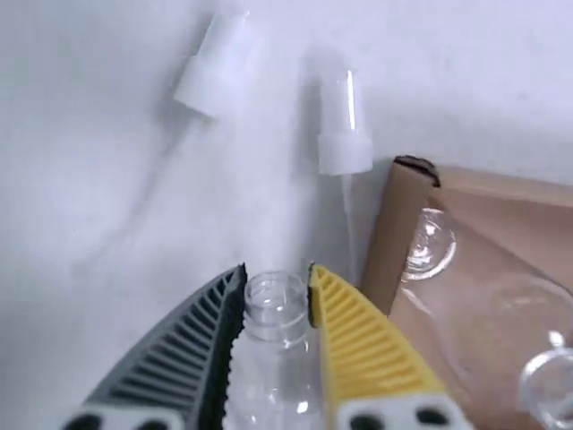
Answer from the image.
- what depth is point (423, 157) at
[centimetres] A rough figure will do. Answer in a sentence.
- The camera is 19 centimeters from point (423, 157).
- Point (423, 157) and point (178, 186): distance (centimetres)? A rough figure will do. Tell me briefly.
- Roughly 12 centimeters.
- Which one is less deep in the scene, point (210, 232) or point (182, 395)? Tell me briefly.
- Going with point (182, 395).
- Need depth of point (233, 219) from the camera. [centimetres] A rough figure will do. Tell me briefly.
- Around 19 centimeters.
